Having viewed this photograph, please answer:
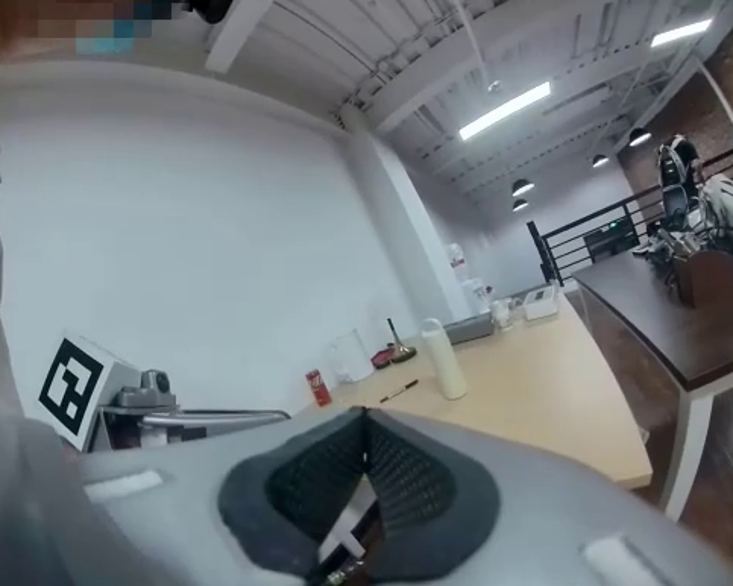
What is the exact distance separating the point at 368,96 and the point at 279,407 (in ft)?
8.707

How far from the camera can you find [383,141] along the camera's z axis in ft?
6.715

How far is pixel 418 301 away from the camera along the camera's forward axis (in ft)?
6.007

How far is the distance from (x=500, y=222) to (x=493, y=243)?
53.3cm

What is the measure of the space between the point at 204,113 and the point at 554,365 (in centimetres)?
184.7

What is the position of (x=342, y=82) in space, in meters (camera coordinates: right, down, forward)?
(-0.213, -1.892, 1.642)

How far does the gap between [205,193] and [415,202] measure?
5.474 ft

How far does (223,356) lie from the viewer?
2.373 feet

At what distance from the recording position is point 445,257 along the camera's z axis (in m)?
2.043

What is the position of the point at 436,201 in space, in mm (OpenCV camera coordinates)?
(1176, -1550, 3651)

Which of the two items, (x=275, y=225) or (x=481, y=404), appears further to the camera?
(x=275, y=225)

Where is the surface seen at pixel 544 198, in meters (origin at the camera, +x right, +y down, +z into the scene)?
(4.184, -2.248, 4.431)

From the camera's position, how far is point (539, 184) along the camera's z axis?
4.424m

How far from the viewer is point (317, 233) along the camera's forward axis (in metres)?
1.298

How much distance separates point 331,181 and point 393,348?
4.082ft

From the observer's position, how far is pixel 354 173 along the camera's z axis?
1882mm

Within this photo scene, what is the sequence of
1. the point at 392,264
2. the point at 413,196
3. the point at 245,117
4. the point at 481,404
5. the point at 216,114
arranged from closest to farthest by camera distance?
the point at 481,404
the point at 216,114
the point at 245,117
the point at 392,264
the point at 413,196

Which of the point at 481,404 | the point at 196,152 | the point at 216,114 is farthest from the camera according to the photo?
the point at 216,114

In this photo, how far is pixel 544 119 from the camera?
9.309ft

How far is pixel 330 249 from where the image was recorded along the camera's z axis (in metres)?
1.329

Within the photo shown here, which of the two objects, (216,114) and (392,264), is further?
(392,264)

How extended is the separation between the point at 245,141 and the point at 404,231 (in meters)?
1.288

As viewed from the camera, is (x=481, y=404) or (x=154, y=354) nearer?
(x=481, y=404)
